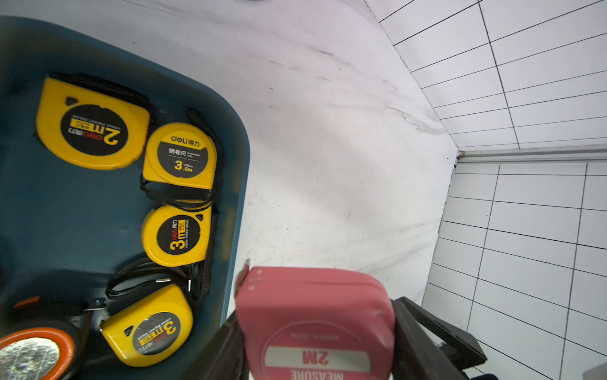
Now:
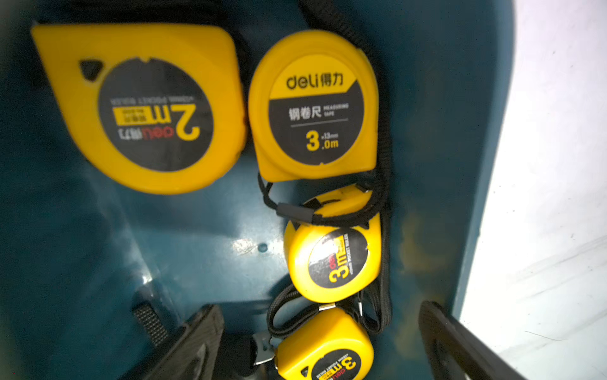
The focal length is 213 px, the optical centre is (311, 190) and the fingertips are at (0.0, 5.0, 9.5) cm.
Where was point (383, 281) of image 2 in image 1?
[207, 261]
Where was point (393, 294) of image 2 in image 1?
[213, 269]
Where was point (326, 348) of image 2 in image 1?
[153, 310]
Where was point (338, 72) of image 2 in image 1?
[197, 141]
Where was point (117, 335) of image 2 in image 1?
out of view
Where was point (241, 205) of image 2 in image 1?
[119, 197]
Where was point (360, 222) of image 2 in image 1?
[197, 214]
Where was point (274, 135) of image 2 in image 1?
[158, 156]
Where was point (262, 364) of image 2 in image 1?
[91, 312]
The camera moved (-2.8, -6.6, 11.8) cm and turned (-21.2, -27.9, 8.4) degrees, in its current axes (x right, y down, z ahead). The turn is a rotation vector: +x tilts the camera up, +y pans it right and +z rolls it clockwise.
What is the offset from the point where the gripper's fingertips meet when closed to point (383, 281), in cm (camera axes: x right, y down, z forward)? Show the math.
Match in image 1: (207, 261)
Lens distortion: small
Without the rotation = (207, 261) rotated by (21.2, 27.9, -8.4) degrees = (325, 181)
Disparity in y = 181 − 281 = -100 px
Pixels from centre = 181 − 190 = -9 px
Depth = (focal length × move down − pixels from centre × move ahead) / disparity = (213 × (-6.6) − (-9) × 11.8) / (-100) = (-1405.8 − (-106.2)) / (-100) = -1299.6 / (-100) = 13.0 cm
Right of the camera ≈ 4.4 cm
Down from the camera ≈ 5.2 cm
Offset = (right, down, depth) − fingertips = (4.4, 5.2, 13.0) − (0.0, 5.0, 9.5) = (4.4, 0.2, 3.5) cm
Would closing now pinch that exact spot? no
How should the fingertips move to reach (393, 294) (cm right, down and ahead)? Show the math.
Match in image 1: (213, 269)
Lens distortion: small
Without the rotation = (213, 269) rotated by (21.2, 27.9, -8.4) degrees = (331, 187)
Disparity in y = 187 − 294 = -107 px
Pixels from centre = 187 − 190 = -3 px
Depth = (focal length × move down − pixels from centre × move ahead) / disparity = (213 × (-6.6) − (-3) × 11.8) / (-107) = (-1405.8 − (-35.4)) / (-107) = -1370.4 / (-107) = 12.8 cm
Right of the camera ≈ 4.9 cm
Down from the camera ≈ 5.8 cm
Offset = (right, down, depth) − fingertips = (4.9, 5.8, 12.8) − (0.0, 5.0, 9.5) = (4.9, 0.8, 3.3) cm
Would closing now pinch that exact spot? no
